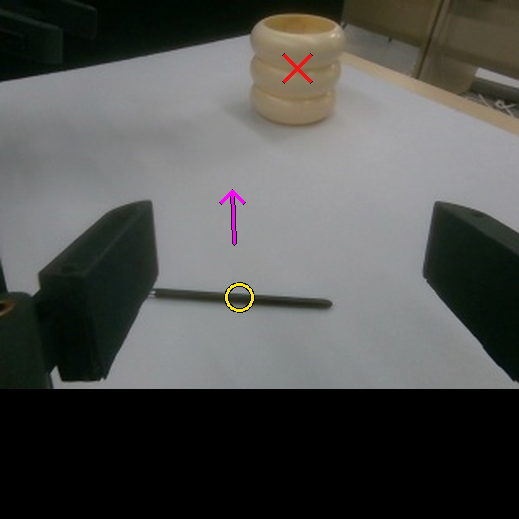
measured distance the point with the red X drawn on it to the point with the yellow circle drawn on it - 9.4 inches
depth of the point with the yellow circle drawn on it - 8.9 inches
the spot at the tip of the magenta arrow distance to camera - 12.3 inches
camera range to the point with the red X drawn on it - 14.0 inches
